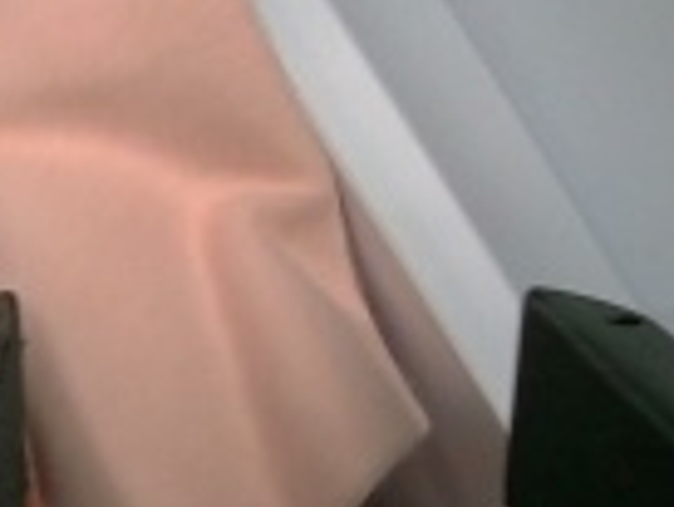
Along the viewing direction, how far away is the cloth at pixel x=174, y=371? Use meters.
about 0.112 m

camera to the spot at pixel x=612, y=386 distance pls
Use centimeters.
about 8.1 cm

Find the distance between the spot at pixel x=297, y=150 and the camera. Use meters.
about 0.122 m

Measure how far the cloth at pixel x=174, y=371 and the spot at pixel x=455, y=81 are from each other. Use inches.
about 3.8 in

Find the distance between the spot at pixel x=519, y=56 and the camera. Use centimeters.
about 18.5 cm

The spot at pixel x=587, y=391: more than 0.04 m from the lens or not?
yes

